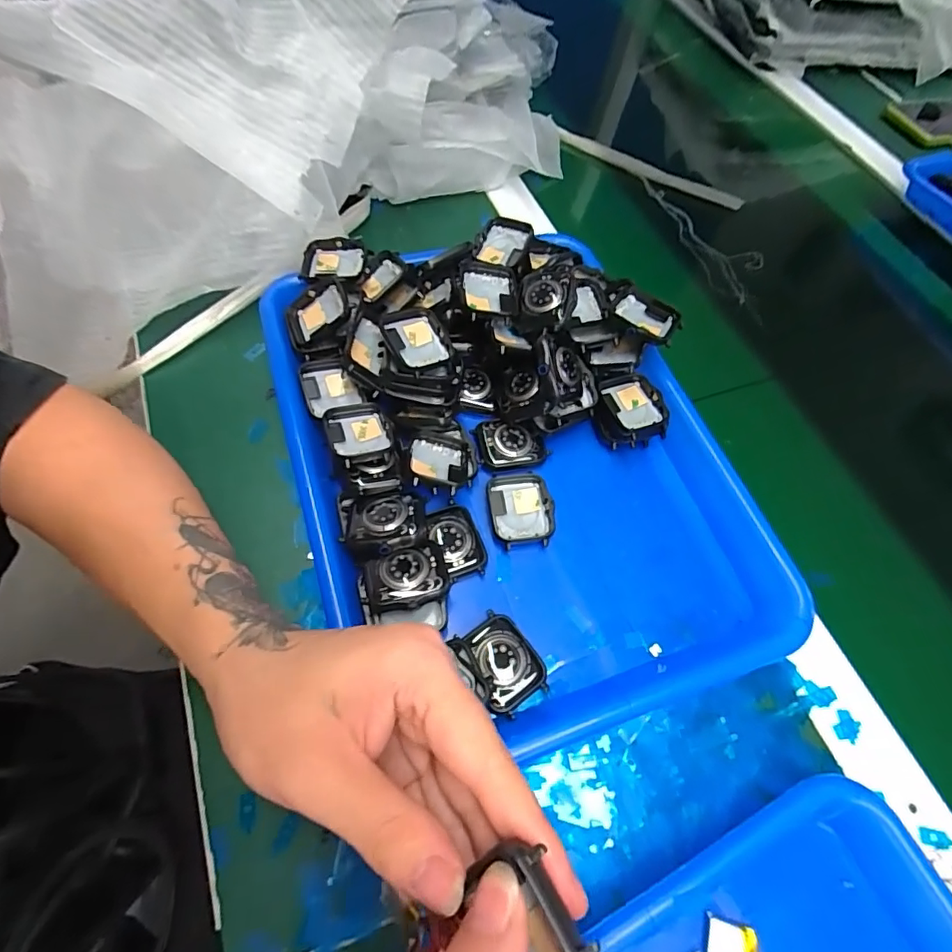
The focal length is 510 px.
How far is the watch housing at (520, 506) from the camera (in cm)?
31.1
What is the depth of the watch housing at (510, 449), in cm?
32.7
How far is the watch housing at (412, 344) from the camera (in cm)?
31.8
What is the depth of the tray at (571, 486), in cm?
31.5
